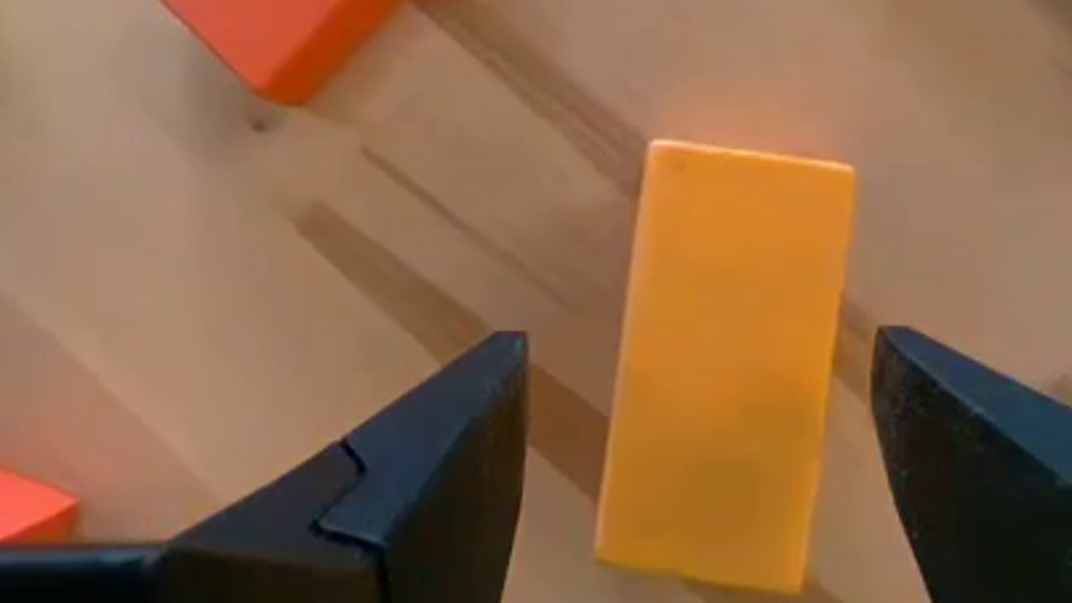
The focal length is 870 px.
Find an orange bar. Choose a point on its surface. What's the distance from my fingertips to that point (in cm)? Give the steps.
Where the fingertips would meet: pixel (709, 363), depth ≈ 10.9 cm
Orange bar: pixel (724, 361), depth ≈ 12.1 cm
Ahead = object depth − fingertip depth = 12.1 − 10.9 = 1.2 cm
Right of the fingertips ≈ 0.3 cm
Down from the fingertips ≈ 0.2 cm
Distance = √(ahead² + right² + down²) = √(1.2² + 0.3² + 0.2²) = 1.3 cm
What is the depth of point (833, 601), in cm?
15.1
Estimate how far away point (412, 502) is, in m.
0.065
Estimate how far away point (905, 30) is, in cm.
15.2
